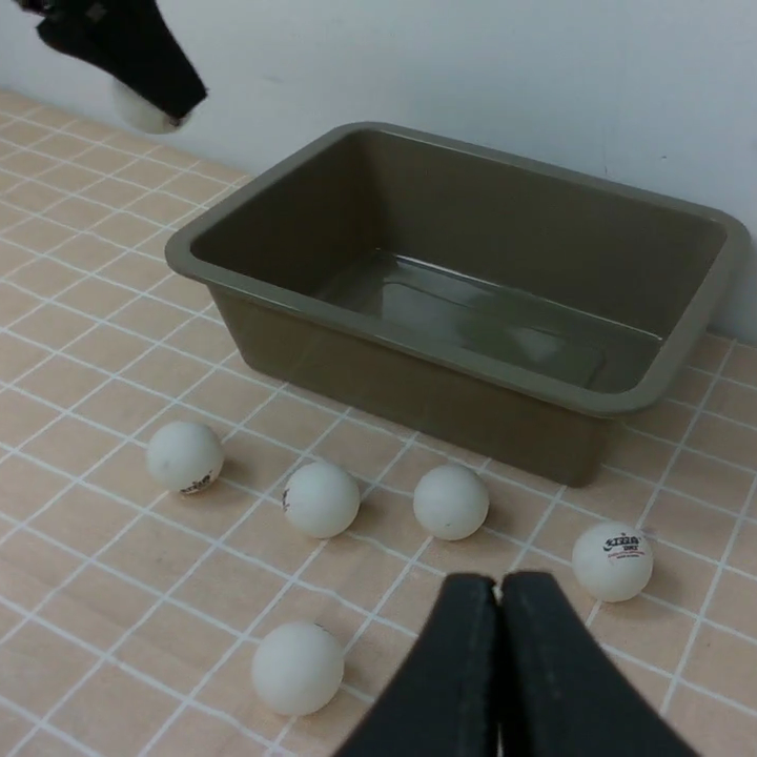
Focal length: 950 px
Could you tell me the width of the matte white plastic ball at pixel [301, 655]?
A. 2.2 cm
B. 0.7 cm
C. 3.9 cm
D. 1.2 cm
C
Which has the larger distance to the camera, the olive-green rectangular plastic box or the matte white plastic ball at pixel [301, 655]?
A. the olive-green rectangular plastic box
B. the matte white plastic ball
A
